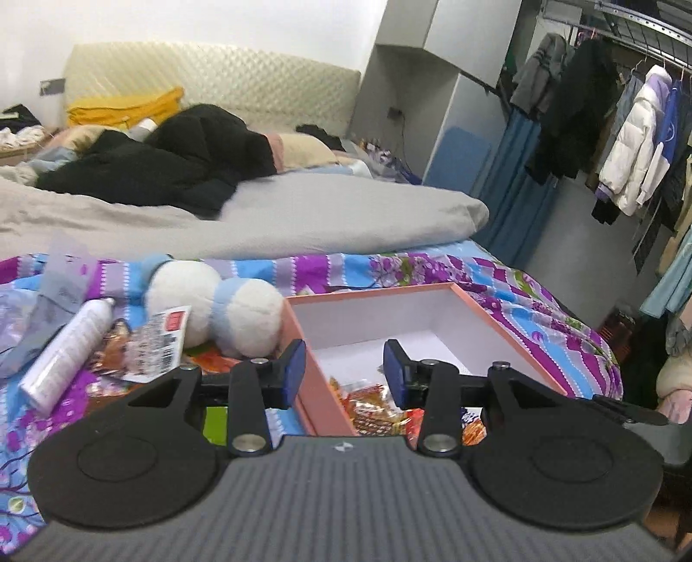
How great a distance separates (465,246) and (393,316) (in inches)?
25.88

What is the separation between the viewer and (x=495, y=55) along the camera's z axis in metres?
1.67

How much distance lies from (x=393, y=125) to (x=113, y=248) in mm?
2115

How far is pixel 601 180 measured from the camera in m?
1.01

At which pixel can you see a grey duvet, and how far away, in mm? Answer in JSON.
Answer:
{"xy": [303, 216], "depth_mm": 780}

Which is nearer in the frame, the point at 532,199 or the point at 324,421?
the point at 324,421

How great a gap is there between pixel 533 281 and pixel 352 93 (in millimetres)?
1635

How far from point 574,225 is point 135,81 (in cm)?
296.2

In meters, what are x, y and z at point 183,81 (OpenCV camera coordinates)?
(-0.878, -1.029, 1.359)

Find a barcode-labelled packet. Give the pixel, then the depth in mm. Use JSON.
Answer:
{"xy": [160, 342], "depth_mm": 366}

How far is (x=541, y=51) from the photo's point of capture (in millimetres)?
1156

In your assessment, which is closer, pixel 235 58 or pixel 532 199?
pixel 235 58

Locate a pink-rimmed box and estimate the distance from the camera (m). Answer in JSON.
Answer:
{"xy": [372, 296], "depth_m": 0.509}

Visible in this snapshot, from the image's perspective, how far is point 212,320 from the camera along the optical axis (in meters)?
0.43

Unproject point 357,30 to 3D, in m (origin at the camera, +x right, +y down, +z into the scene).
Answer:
(0.078, -1.602, 1.700)

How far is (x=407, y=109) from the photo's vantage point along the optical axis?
209.4 centimetres

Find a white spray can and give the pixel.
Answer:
(69, 346)

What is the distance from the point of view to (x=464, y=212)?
1133 millimetres

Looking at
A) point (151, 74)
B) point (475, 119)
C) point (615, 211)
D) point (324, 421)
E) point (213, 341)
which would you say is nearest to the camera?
point (324, 421)

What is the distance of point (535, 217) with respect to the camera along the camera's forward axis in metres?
2.15

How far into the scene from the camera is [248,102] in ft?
5.29
